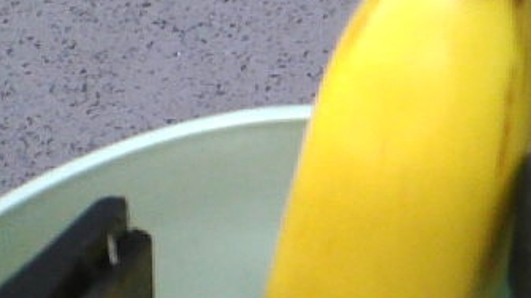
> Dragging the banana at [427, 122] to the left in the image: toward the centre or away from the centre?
toward the centre
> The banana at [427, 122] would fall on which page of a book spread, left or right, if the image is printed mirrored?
left
